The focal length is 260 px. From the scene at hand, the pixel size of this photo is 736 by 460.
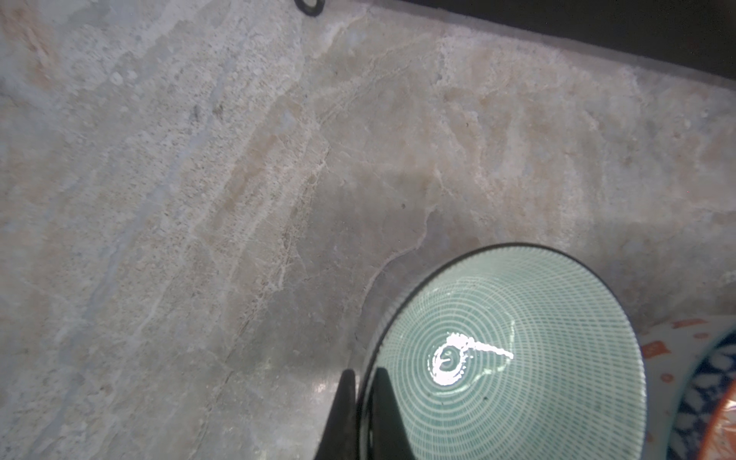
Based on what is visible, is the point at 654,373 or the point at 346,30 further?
the point at 346,30

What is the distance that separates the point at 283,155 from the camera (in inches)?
5.55

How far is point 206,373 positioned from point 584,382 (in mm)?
177

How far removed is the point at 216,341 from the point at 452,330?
122 millimetres

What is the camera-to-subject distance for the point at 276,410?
0.135 meters

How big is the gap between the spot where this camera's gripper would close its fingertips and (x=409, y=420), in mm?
49

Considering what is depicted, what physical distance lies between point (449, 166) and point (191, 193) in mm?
143

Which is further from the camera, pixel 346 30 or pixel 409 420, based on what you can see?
pixel 346 30

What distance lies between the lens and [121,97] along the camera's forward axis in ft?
0.434

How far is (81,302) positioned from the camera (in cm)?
12.6

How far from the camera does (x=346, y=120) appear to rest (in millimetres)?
146

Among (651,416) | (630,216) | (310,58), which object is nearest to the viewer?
(651,416)

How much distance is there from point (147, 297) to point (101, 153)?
0.072 metres

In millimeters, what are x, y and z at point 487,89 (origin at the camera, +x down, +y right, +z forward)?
(-83, 77, 158)

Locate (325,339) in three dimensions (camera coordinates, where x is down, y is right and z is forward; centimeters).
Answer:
(5.3, -2.0, 14.0)

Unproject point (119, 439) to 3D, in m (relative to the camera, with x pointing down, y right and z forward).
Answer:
(0.093, -0.119, 0.126)

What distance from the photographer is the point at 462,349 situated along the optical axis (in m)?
0.134

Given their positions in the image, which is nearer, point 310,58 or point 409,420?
point 409,420

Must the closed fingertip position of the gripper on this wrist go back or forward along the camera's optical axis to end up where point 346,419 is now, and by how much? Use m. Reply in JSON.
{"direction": "back", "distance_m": 0.024}

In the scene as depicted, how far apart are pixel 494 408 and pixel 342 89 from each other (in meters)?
0.178

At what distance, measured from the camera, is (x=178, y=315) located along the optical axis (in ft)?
0.431

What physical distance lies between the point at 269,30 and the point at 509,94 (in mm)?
146

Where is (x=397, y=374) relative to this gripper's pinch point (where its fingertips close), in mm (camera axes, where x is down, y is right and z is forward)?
(12, 18, 31)

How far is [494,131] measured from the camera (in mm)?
157

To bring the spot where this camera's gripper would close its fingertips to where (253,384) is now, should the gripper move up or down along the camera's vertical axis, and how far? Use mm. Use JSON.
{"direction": "down", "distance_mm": 21}

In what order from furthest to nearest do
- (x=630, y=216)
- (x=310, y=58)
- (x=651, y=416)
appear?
(x=630, y=216), (x=310, y=58), (x=651, y=416)

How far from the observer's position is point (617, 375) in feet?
0.338
